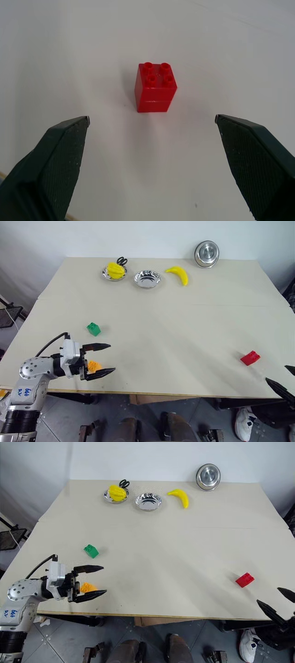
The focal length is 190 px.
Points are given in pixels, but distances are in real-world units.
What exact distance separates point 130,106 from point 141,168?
0.222ft

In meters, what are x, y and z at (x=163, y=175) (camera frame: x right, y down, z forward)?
(0.013, 0.053, 0.151)

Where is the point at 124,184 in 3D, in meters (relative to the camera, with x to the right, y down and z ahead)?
(-0.018, 0.057, 0.142)

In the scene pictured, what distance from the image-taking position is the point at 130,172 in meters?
0.149

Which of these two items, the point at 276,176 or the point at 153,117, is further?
the point at 153,117

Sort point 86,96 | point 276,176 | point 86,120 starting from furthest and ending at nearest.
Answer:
point 86,96, point 86,120, point 276,176

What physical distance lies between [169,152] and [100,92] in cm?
9.6

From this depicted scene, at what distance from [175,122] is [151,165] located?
53 millimetres

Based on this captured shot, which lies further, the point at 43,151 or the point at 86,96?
the point at 86,96

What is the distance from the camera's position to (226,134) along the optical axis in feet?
0.307

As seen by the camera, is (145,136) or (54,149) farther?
(145,136)

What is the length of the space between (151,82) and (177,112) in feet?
0.180

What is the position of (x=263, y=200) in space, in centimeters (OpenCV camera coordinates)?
(4.1, 3.2, 6.6)

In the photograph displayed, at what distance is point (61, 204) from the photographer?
2.60 inches

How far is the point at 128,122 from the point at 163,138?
37mm

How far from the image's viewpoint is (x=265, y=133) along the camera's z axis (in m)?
0.071

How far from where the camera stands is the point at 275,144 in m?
0.066

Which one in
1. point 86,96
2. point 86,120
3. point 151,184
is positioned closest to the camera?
point 86,120

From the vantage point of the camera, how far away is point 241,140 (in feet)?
0.259

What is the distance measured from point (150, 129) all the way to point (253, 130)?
4.52 inches

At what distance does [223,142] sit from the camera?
96mm

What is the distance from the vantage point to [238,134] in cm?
8.1

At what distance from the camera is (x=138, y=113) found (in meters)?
0.189
